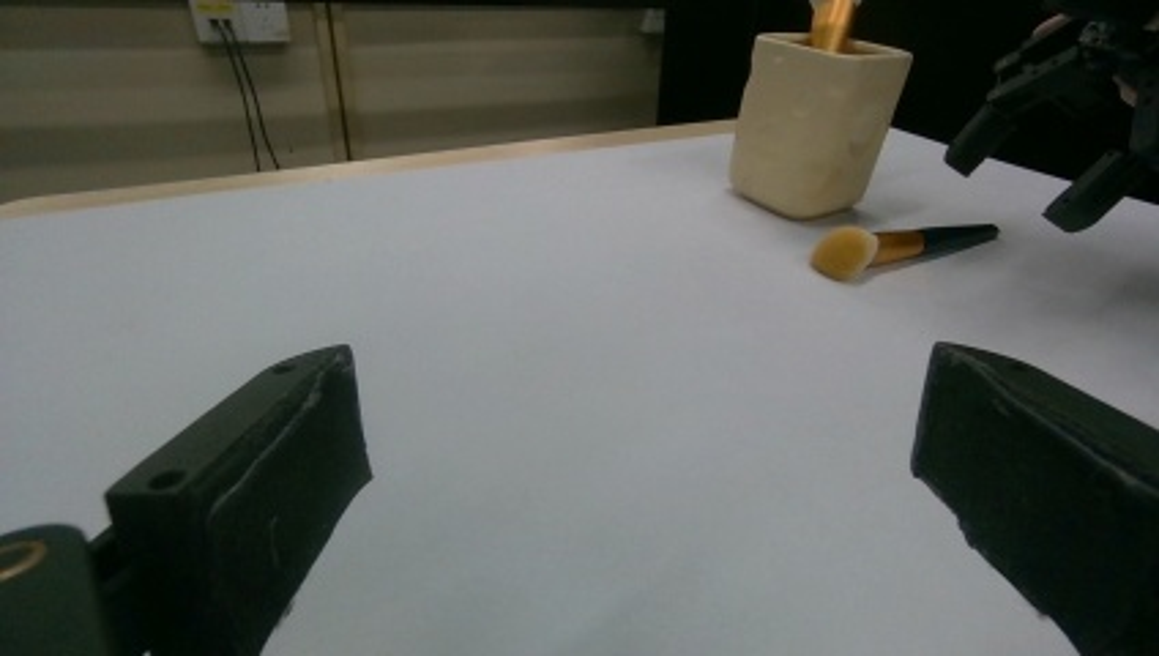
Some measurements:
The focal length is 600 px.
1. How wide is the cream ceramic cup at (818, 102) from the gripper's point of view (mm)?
95 mm
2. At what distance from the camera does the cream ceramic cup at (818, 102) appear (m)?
0.369 m
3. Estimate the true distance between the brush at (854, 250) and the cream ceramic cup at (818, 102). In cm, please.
10.1 cm
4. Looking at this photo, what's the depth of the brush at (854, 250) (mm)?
340 mm
